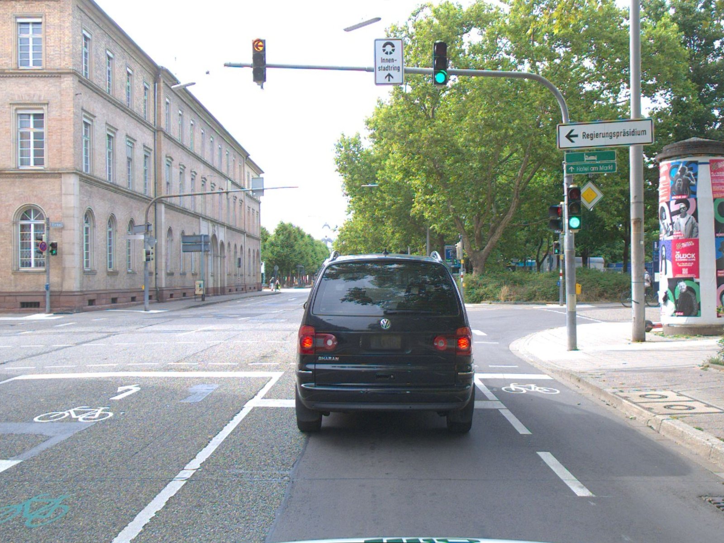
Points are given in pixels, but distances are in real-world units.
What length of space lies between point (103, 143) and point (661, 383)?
106 ft

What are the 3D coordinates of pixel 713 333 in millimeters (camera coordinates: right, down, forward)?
(7627, 1291, 15654)

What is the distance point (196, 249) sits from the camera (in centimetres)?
4891

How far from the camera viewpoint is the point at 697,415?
7.55m

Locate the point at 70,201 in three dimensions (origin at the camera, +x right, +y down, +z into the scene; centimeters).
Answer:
(-1277, -292, 3242)

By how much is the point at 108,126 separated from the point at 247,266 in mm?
41727

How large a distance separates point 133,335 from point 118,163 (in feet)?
68.8

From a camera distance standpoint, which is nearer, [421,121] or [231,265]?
[421,121]

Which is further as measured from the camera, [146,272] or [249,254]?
[249,254]

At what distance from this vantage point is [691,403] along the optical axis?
8135 mm

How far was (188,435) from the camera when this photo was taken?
7.18 meters

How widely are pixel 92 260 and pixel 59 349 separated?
19588mm

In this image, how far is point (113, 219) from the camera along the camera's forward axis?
3769 centimetres

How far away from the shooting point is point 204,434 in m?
7.21

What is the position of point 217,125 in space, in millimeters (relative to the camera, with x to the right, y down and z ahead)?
(-11785, -11353, 60022)

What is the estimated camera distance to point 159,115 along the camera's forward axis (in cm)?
4493

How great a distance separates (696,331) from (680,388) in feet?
24.4

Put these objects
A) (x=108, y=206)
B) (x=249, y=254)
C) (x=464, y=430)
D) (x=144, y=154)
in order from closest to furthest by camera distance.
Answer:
(x=464, y=430)
(x=108, y=206)
(x=144, y=154)
(x=249, y=254)

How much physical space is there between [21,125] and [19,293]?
281 inches

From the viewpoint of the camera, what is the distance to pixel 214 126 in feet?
197

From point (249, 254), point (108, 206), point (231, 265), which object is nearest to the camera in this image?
point (108, 206)

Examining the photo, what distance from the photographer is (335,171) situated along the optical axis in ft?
193
